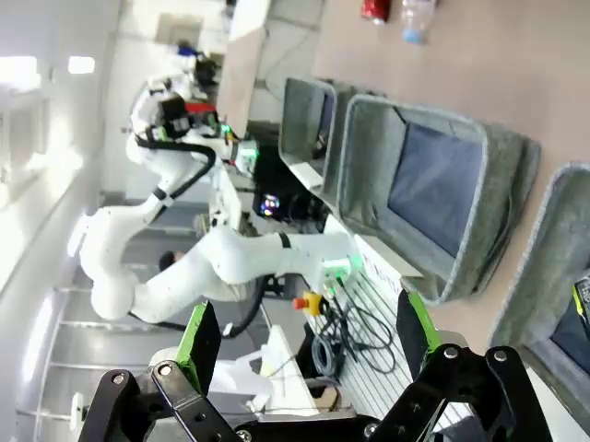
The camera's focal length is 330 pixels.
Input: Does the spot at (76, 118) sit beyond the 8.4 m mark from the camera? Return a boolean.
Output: false
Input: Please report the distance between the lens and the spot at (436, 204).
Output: 0.47 m
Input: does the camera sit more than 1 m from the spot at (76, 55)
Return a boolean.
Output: true
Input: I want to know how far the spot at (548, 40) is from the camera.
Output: 0.27 m
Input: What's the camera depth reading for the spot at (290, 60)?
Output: 1.99 m
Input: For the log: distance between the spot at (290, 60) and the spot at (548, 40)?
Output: 1.95 m
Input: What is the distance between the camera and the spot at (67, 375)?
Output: 2.37 m
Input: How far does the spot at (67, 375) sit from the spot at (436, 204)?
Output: 3.30 m
